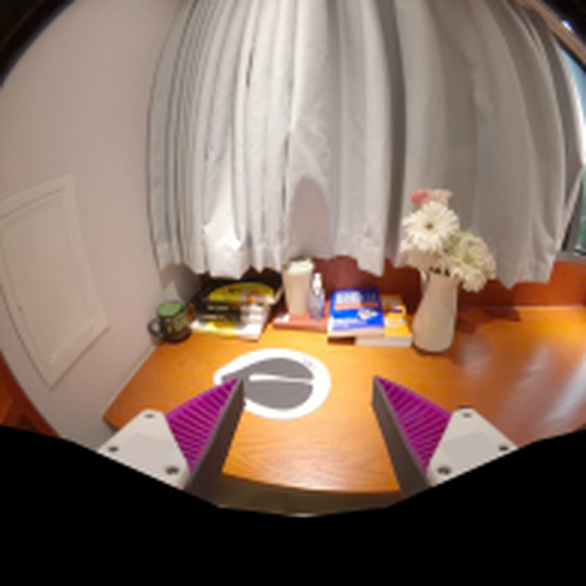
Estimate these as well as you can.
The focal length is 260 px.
Query: Checking: how far is the point at x=311, y=217 from my camera right now?
Result: 64.3cm
Query: What depth does the camera see the point at x=404, y=142 at?
Result: 53.0cm
Query: Need depth of the point at x=226, y=368 from the camera.
Result: 61.5cm
Query: What is the distance between the point at x=404, y=142 and the point at x=320, y=326, measured point to point?
Result: 53.6cm
Query: What is the distance between the camera and the point at x=449, y=464?
Result: 6.2cm
Query: Which one's further back, the point at x=293, y=256 or the point at x=229, y=253?
Result: the point at x=293, y=256
Query: Camera-to-point at x=320, y=326 range?
Result: 71.9cm
Query: Find the distance between the point at x=293, y=256 and the point at x=449, y=464.
Result: 65.7cm
